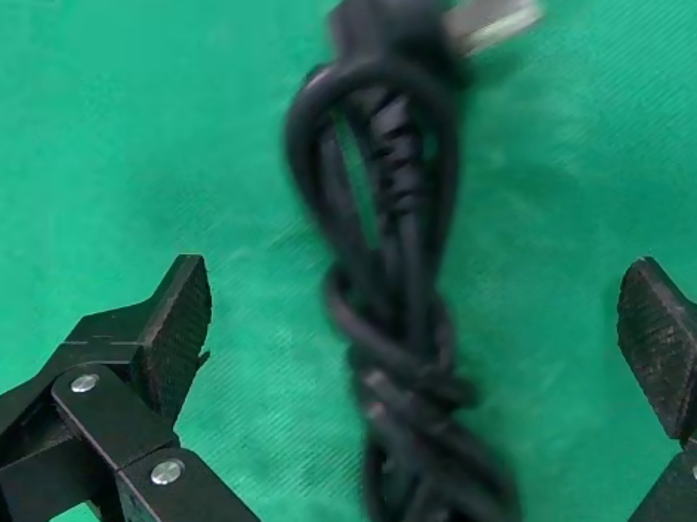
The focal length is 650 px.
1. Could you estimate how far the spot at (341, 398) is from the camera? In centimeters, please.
That's 18.9 cm.
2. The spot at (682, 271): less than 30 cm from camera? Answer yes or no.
Yes.
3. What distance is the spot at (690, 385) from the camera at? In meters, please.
0.121 m, roughly.
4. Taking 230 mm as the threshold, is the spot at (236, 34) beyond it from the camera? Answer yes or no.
No.
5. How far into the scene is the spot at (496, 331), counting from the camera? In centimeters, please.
17.8 cm or so.
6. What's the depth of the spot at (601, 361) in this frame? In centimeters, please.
About 17.2 cm from the camera.
